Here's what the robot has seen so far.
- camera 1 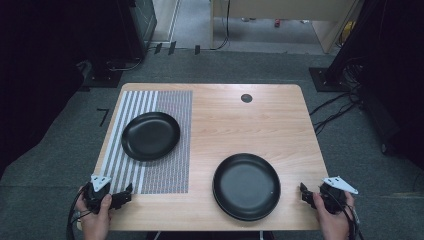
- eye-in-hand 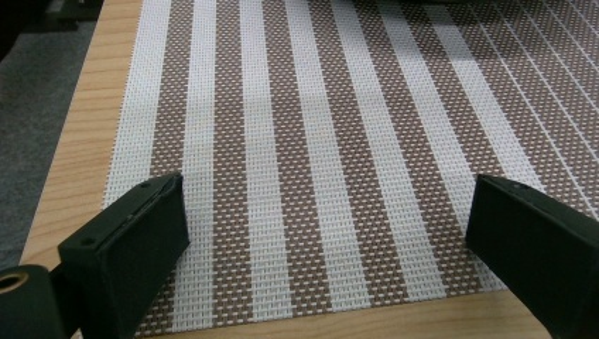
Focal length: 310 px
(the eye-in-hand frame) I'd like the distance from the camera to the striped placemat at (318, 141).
11.5 centimetres
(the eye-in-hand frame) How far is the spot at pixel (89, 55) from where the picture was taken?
13.7 centimetres
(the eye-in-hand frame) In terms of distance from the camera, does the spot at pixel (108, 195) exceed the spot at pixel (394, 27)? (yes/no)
no
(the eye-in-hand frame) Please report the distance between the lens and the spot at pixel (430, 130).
11.7 centimetres
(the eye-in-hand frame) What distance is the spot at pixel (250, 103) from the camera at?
12.3 centimetres
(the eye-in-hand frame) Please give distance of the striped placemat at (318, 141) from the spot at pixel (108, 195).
7.6 centimetres
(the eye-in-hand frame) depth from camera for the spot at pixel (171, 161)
11.1 centimetres
